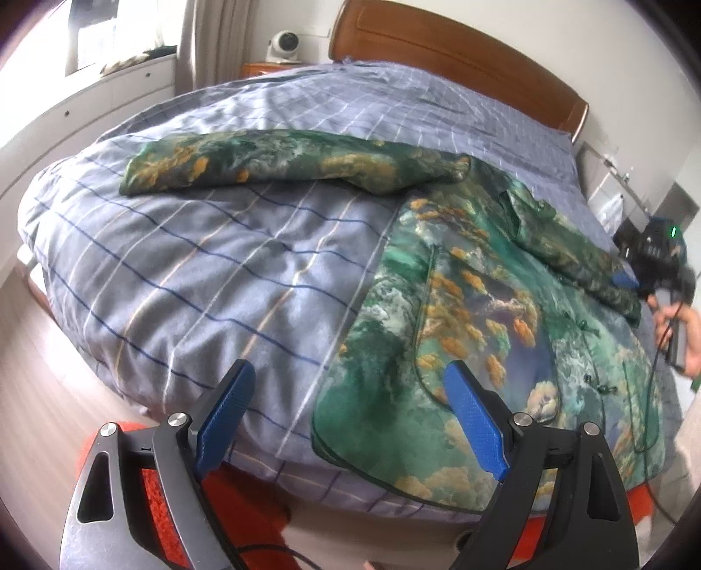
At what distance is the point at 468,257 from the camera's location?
245mm

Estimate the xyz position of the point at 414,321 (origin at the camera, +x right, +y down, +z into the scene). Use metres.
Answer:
(0.046, 0.022, 0.183)

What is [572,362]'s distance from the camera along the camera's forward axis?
19.4 cm

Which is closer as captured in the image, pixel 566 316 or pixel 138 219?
pixel 138 219

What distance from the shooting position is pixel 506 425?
0.07 metres

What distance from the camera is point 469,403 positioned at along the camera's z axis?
8.8cm

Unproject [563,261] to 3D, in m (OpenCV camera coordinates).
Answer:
(0.322, -0.042, 0.307)

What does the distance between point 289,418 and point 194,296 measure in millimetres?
113

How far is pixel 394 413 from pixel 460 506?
3.44 inches

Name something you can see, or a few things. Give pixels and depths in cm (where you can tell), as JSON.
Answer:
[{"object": "blue checked cover", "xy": [197, 272], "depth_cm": 19.5}, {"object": "wooden headboard", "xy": [460, 57]}, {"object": "white fan", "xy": [285, 44]}]

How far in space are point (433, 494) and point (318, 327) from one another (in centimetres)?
13.9

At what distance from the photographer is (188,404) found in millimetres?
150

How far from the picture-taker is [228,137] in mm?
286

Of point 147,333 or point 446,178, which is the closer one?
point 147,333

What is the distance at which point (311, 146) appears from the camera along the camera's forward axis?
0.29 metres

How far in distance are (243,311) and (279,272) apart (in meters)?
0.05

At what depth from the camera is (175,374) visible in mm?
151

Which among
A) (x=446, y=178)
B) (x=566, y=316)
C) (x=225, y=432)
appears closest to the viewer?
(x=225, y=432)
